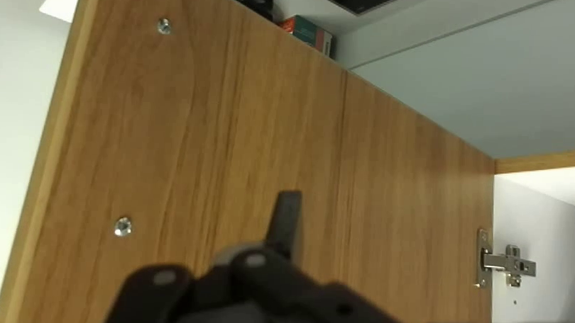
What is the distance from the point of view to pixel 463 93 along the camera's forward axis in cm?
104.5

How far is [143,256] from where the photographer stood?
261mm

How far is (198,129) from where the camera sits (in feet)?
0.94

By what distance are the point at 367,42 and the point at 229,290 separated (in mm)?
1262

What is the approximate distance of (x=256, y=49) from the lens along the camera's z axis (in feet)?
1.06

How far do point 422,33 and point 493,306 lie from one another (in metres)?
0.78

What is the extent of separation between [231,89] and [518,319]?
1.447 ft

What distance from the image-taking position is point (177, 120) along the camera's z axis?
277 mm

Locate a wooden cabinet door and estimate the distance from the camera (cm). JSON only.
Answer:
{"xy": [278, 122], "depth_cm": 33.6}

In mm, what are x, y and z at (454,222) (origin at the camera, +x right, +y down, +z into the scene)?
(165, 61, 503)

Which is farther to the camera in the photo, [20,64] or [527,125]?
[20,64]

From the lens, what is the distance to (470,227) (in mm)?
525

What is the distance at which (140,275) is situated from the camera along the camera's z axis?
113 mm

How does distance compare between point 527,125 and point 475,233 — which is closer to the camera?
point 475,233

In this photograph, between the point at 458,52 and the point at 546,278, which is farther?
the point at 458,52

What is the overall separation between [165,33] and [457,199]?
346mm

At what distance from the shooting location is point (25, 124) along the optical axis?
1490mm

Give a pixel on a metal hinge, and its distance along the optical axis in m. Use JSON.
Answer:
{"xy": [505, 262], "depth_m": 0.543}

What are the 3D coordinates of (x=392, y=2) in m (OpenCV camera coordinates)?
(0.251, -0.380, 1.209)
